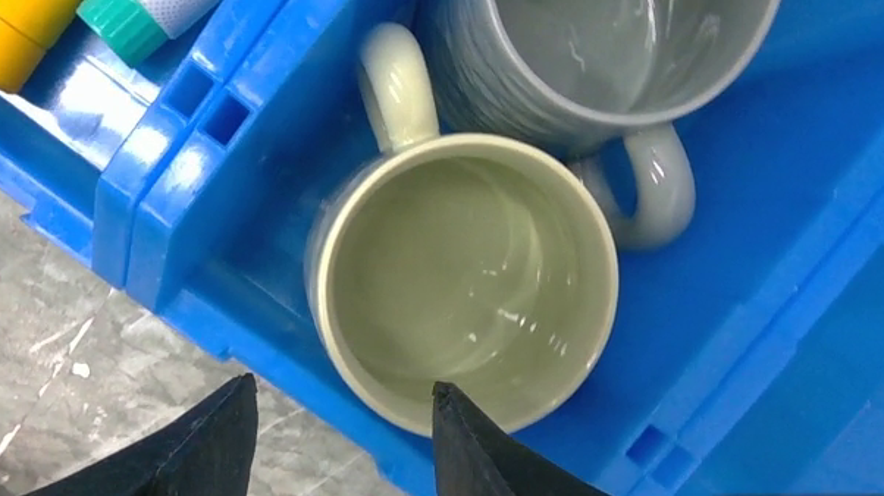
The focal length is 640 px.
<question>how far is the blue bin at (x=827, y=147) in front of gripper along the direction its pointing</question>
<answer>Approx. 7.4 centimetres.</answer>
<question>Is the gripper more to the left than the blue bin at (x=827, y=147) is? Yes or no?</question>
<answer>Yes.</answer>
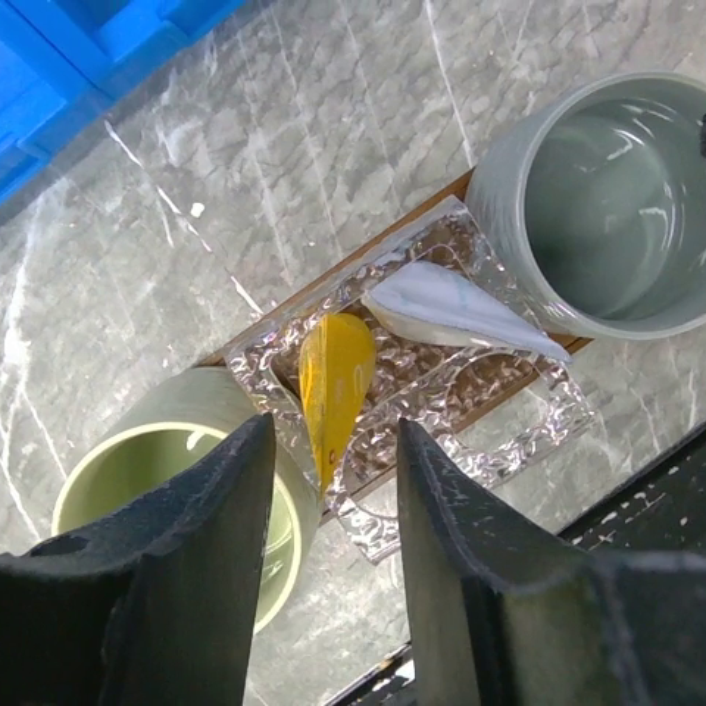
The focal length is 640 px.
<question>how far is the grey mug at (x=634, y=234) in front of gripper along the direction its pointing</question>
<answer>Approx. 14.6 centimetres.</answer>
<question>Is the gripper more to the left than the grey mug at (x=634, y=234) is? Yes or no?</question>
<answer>Yes.</answer>
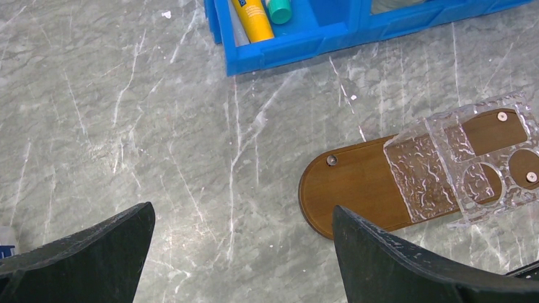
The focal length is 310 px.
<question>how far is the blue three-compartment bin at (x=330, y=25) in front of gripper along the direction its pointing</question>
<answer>Approx. 26.5 centimetres.</answer>
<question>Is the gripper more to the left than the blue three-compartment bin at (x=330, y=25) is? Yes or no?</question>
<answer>Yes.</answer>
